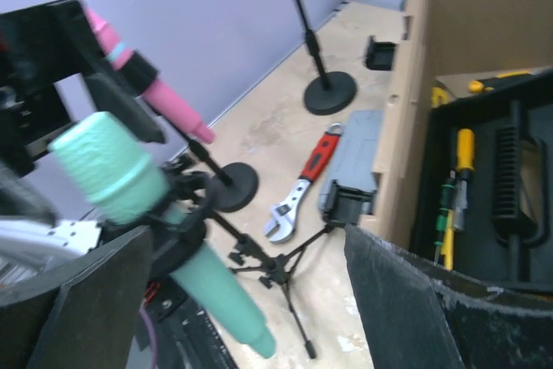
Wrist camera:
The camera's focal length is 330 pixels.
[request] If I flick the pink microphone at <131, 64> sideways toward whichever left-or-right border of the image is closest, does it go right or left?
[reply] Left.
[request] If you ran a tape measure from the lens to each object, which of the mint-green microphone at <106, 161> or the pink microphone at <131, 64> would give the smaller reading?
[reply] The mint-green microphone.
